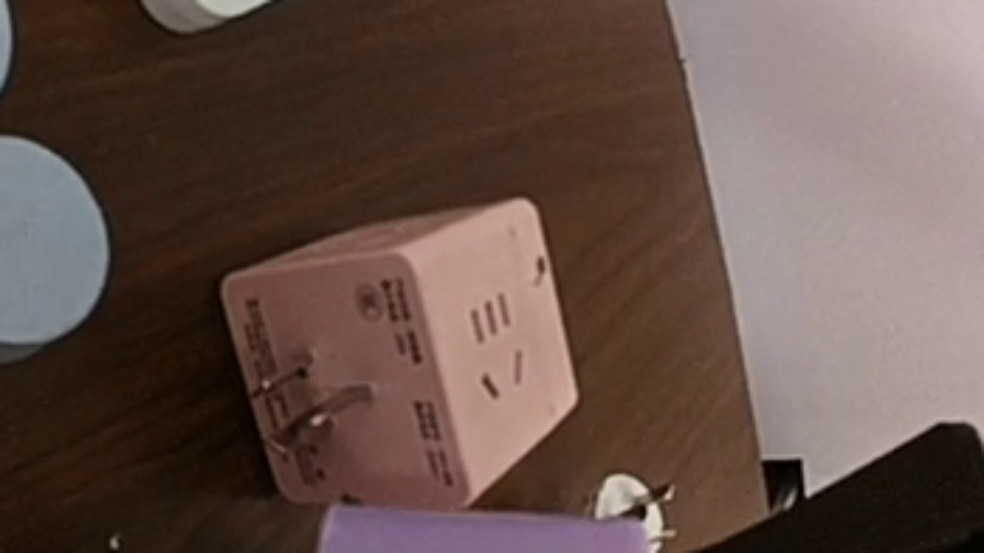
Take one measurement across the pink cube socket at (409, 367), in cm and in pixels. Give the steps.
Actual size ≈ 8.0 cm
Edges: (256, 401), (564, 334)
Apparent size = √((564 − 256)² + (401 − 334)²) = 315 px
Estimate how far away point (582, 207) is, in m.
0.406
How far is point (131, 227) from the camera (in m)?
0.206
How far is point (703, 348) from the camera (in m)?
0.523
